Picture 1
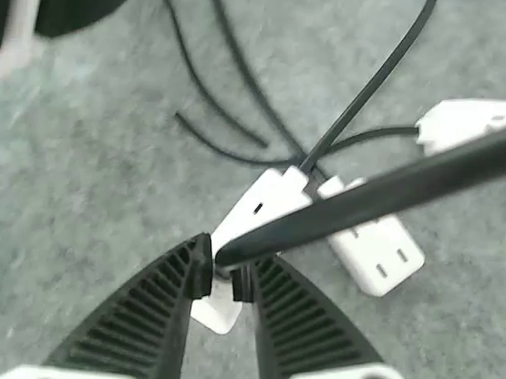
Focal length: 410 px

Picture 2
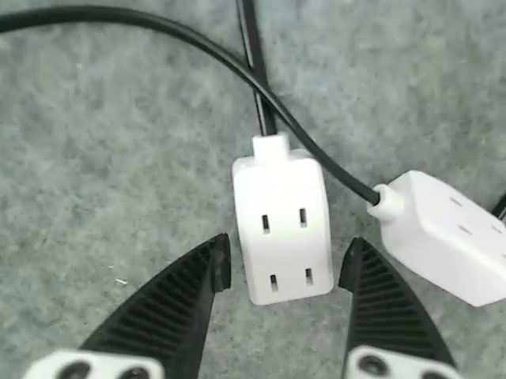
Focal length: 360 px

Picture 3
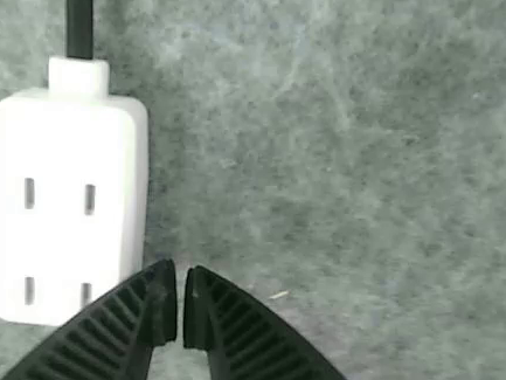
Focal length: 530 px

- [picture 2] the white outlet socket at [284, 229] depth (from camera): 0.116 m
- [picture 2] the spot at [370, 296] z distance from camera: 0.097 m
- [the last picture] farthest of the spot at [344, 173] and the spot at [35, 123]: the spot at [344, 173]
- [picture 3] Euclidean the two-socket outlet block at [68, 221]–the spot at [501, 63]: 0.097 m
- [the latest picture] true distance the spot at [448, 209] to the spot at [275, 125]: 0.046 m
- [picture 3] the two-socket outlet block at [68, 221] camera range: 0.103 m
